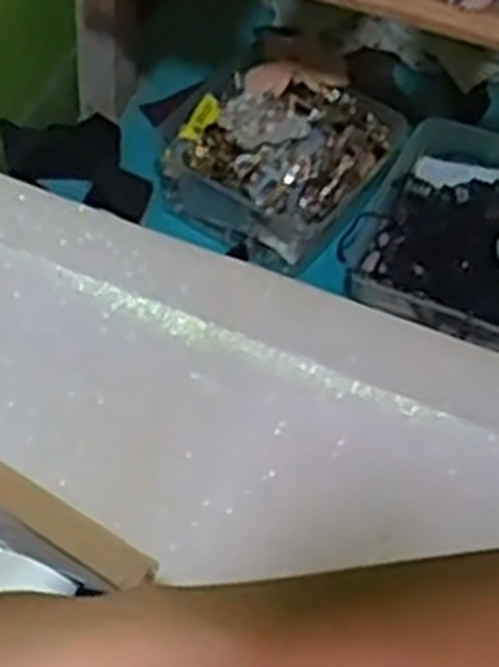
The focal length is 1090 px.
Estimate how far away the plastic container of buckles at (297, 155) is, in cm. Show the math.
Opposite edges: (174, 113), (339, 224)
Actual size ≈ 16.4 cm
Apparent size = √((339 − 174)² + (224 − 113)²) = 199 px
Depth = focal length × actual size ÷ apparent size = 1090 × 16.4 ÷ 199 = 89.8 cm
